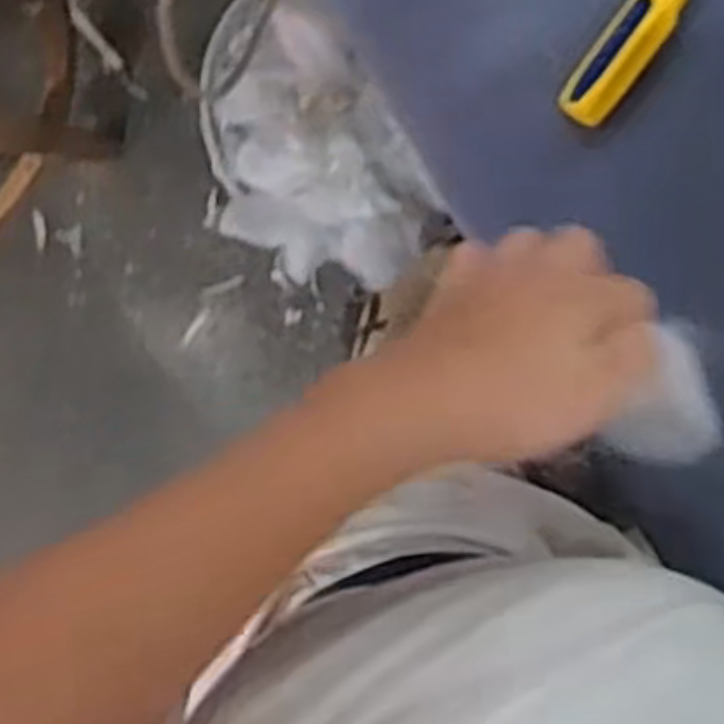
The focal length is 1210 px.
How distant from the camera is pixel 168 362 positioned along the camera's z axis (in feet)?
5.18

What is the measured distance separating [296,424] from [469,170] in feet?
1.07

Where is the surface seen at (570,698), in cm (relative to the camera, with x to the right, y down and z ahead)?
(7.6, 11.9, 45.0)

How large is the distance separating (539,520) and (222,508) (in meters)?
0.21

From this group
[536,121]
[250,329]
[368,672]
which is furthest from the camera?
[250,329]

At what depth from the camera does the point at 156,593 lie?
462 mm

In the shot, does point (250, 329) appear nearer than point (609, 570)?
No

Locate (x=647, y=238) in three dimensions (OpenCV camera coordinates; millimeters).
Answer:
(178, -76, 742)

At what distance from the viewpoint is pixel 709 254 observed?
2.464 ft

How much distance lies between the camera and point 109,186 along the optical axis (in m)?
1.54

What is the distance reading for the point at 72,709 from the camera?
0.46 m

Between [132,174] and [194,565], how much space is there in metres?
1.14

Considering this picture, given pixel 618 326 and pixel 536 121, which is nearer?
pixel 618 326

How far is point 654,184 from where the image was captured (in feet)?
2.43

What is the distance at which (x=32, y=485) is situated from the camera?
1623 mm

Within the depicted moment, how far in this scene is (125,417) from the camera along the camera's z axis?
5.257ft

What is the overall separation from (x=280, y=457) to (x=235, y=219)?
0.73m

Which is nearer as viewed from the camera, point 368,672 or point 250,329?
point 368,672

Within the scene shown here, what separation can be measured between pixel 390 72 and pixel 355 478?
350mm

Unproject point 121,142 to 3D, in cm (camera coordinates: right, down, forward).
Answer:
(-30.0, -27.6, 153.0)

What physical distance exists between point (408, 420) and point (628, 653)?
0.12m

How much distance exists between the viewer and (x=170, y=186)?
5.025 ft

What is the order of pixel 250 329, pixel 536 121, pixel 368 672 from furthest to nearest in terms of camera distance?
pixel 250 329, pixel 536 121, pixel 368 672
